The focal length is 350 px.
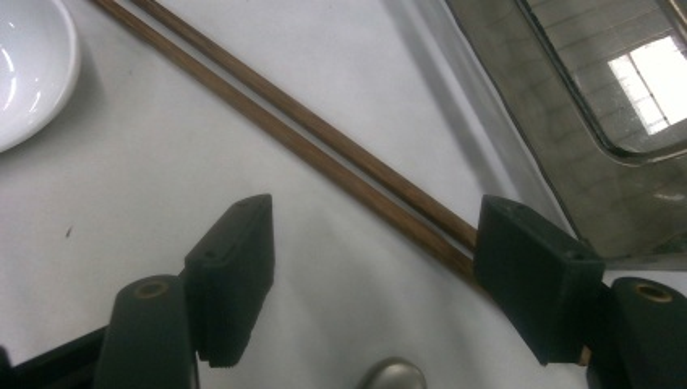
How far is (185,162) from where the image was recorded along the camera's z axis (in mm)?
121

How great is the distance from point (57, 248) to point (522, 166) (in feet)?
0.527

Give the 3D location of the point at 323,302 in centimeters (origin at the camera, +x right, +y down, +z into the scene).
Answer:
(-0.6, 3.5, 11.5)

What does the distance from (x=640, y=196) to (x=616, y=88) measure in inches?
2.56

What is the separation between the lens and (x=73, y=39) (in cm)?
10.4

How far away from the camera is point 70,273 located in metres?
0.112

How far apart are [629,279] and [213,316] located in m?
0.078

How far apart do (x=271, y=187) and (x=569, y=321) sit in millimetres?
91

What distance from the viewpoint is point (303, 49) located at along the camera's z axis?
13.2cm

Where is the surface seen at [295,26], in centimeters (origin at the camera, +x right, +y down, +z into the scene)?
(-1.8, -6.4, 13.3)

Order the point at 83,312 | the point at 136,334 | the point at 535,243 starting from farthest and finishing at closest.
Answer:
the point at 83,312 > the point at 535,243 > the point at 136,334

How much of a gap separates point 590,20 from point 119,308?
182mm

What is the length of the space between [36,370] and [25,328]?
7.0 cm

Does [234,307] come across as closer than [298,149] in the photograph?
Yes

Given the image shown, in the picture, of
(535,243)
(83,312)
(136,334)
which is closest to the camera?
(136,334)

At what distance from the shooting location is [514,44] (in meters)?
0.113

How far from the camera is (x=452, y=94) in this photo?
132 millimetres

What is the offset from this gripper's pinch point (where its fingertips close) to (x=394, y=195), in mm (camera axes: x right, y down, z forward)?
(9, -6, 10)

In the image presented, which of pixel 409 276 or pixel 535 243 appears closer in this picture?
pixel 535 243

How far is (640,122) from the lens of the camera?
133mm

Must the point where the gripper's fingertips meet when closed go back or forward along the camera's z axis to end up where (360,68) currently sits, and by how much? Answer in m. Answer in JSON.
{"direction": "forward", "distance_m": 0.019}

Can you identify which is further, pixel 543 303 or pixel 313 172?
pixel 313 172

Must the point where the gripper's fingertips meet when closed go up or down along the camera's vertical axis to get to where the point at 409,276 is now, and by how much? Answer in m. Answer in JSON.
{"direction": "down", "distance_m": 0.021}

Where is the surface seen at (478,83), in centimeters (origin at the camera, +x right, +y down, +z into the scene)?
(5.1, -4.2, 13.3)

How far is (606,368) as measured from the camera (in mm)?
60

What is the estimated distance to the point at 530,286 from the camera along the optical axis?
0.243 feet

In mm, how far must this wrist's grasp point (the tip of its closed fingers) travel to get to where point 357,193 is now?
11
